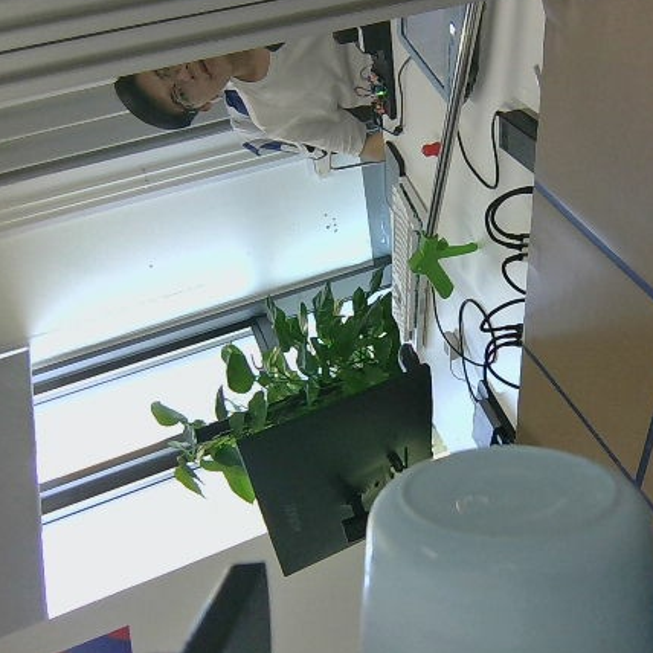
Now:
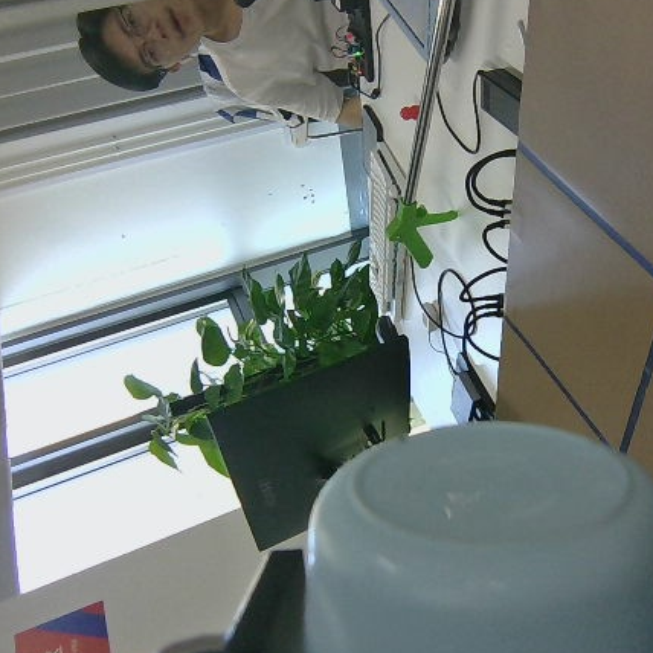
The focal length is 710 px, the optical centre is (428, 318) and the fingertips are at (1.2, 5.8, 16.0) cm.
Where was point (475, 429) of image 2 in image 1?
[496, 451]
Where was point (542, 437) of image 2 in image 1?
[552, 458]
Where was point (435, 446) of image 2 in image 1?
[465, 464]
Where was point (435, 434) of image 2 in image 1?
[460, 456]
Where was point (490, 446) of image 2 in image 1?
[510, 464]
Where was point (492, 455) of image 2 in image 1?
[511, 471]
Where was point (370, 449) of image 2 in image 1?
[409, 469]
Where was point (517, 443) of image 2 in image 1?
[532, 462]
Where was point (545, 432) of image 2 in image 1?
[555, 454]
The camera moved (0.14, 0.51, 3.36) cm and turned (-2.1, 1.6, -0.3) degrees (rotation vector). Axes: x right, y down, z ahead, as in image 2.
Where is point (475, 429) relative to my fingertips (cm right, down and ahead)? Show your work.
Same point in image 1: (496, 451)
Lens distortion: small
Corrected for the turn = (496, 451) rotated by (2.1, -1.6, 0.3) degrees = (475, 424)
Parallax in y = 424 - 429 = -5 px, too small to triangulate
Depth by eye ≈ 15.4 cm
Right of the camera = (x - centre x) · depth / focal length = (475 - 428) · 15.4 / 710 = 1.0 cm
Down from the camera = (y - centre y) · depth / focal length = (429 - 318) · 15.4 / 710 = 2.4 cm
Offset = (right, down, depth) - fingertips = (1.0, 2.4, 15.4) - (1.2, 5.8, 16.0) = (-0.2, -3.4, -0.6) cm
If I closed now, would that point be between the fingertips? no
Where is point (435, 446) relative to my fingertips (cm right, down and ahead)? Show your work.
Same point in image 1: (465, 464)
Lens distortion: small
Corrected for the turn = (465, 464) rotated by (2.1, -1.6, 0.3) degrees = (444, 437)
Parallax in x = 444 - 435 = 9 px, too small to triangulate
Depth by eye ≈ 14.7 cm
Right of the camera = (x - centre x) · depth / focal length = (435 - 428) · 14.7 / 710 = 0.1 cm
Down from the camera = (y - centre y) · depth / focal length = (446 - 318) · 14.7 / 710 = 2.7 cm
Offset = (right, down, depth) - fingertips = (0.1, 2.7, 14.7) - (1.2, 5.8, 16.0) = (-1.1, -3.1, -1.3) cm
If I closed now, would that point be between the fingertips? no
